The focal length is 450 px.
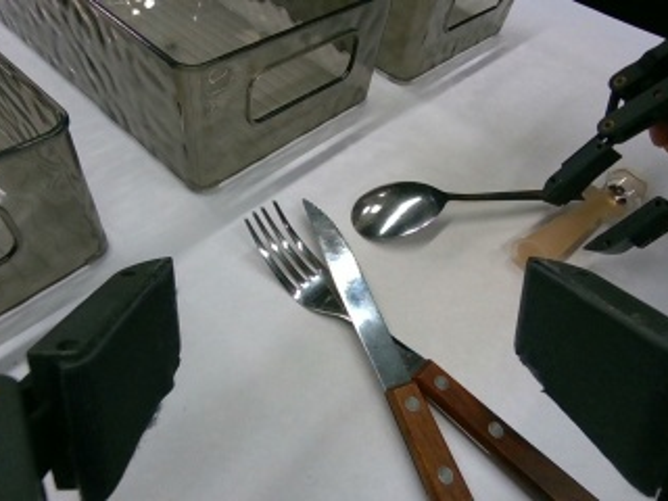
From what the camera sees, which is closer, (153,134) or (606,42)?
(153,134)

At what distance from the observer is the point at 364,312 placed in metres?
0.209

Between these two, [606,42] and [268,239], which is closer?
[268,239]

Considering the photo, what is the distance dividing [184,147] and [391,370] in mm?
145

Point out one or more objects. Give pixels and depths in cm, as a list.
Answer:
- knife [351, 299]: 21.2 cm
- fork [289, 259]: 22.5 cm

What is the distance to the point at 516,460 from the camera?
17.6 cm

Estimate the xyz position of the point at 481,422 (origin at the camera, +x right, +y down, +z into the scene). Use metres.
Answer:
(0.058, 0.069, 0.182)

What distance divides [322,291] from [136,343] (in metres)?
0.144

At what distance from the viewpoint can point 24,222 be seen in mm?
165

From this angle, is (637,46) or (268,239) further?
(637,46)

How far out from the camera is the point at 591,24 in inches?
17.85

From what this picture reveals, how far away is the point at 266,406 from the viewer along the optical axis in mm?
183

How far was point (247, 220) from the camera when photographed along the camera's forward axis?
8.64 inches

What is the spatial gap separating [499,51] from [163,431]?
0.388 meters

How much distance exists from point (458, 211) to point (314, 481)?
0.167 meters

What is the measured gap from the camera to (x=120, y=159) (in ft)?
0.826

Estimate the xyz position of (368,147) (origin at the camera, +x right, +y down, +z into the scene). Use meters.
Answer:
(0.022, -0.066, 0.291)

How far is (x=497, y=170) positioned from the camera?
297 mm
